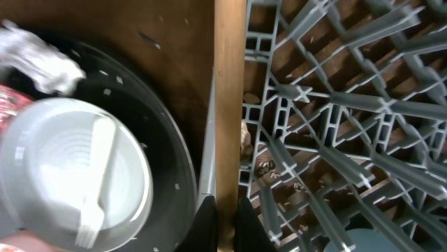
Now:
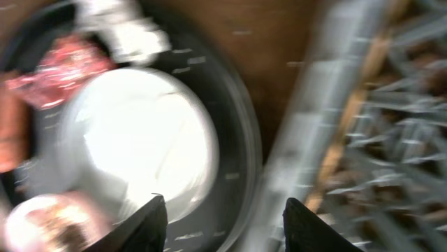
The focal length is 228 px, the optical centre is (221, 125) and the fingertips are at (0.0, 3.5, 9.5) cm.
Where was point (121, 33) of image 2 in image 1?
[38, 63]
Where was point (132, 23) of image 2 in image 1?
[46, 52]
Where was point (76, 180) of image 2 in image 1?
[24, 220]
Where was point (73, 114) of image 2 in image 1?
[2, 155]
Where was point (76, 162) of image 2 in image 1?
[16, 203]
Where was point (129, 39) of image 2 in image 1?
[48, 68]
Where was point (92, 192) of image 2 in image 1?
[44, 227]
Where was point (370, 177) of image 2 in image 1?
[306, 165]
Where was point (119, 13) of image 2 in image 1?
[31, 44]
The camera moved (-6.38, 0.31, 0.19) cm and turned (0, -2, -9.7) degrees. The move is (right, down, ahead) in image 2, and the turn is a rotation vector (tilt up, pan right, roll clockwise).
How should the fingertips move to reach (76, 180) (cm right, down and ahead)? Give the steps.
In image 1: (24, 220)
Lens distortion: small
Corrected for the turn = (24, 220) rotated by (0, 2, 9.7) degrees = (25, 184)
Disparity in x = 25 - 76 = -51 px
Pixels from centre = 25 - 221 = -196 px
Depth = (focal length * move right - pixels from centre * move ahead) / disparity = (228 * (-6.38) - (-196) * 0.19) / (-51) = (-1454.64 - (-37.24)) / (-51) = -1417.4 / (-51) = 27.8 cm
Right of the camera ~ -17.9 cm
Down from the camera ~ 6.8 cm
From the fingertips = (right, down, depth) - fingertips = (-17.9, 6.8, 27.8) - (0.0, 3.5, 9.5) = (-17.9, 3.3, 18.3) cm
Would the fingertips close on that exact spot? no
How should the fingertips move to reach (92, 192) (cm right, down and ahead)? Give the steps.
In image 1: (44, 227)
Lens distortion: small
Corrected for the turn = (44, 227) rotated by (0, 2, 9.7) degrees = (42, 194)
Disparity in x = 42 - 92 = -50 px
Pixels from centre = 42 - 221 = -179 px
Depth = (focal length * move right - pixels from centre * move ahead) / disparity = (228 * (-6.38) - (-179) * 0.19) / (-50) = (-1454.64 - (-34.01)) / (-50) = -1420.63 / (-50) = 28.4 cm
Right of the camera ~ -16.3 cm
Down from the camera ~ 8.4 cm
From the fingertips = (right, down, depth) - fingertips = (-16.3, 8.4, 28.4) - (0.0, 3.5, 9.5) = (-16.3, 4.9, 18.9) cm
Would the fingertips close on that exact spot? no
